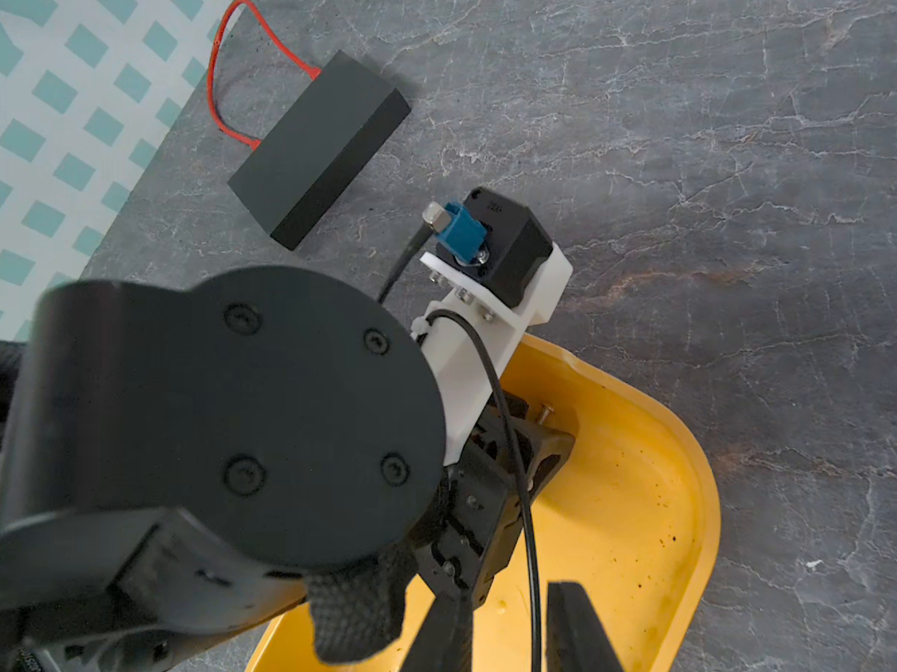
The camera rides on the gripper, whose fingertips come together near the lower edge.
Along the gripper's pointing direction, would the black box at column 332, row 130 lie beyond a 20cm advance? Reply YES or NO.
YES.

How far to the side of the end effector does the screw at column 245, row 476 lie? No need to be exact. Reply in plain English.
Maybe 5cm left.

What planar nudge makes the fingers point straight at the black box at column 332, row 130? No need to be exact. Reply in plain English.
16cm left and 6cm up should do it.

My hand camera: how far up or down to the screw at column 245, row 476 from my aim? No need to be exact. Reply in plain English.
Estimate: 3cm up.

